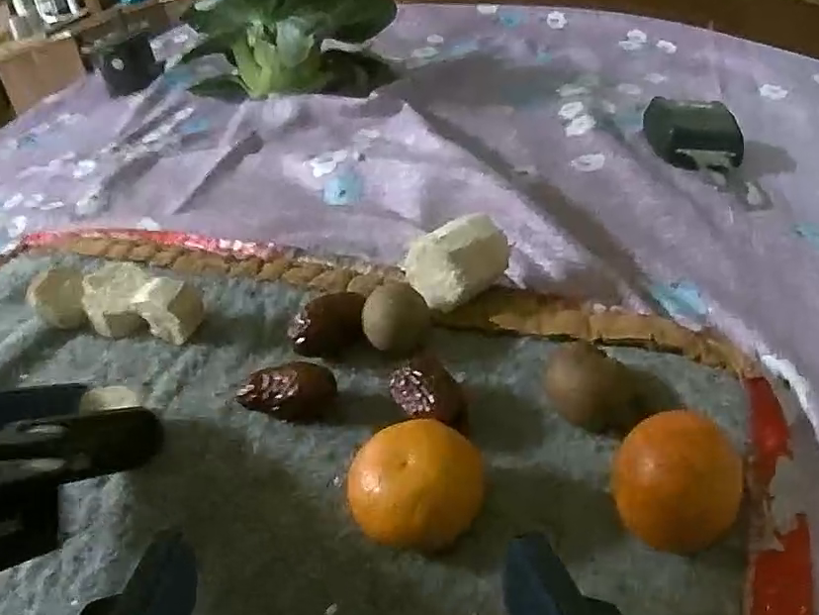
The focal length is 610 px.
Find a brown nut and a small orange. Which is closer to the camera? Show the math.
Brown nut: at (296, 392), depth ≈ 18.7 cm
Small orange: at (417, 481), depth ≈ 14.0 cm
Comparison: 14.0 < 18.7
Closer: small orange
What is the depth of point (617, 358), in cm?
17.5
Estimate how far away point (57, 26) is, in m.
1.373
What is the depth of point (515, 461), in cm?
16.7
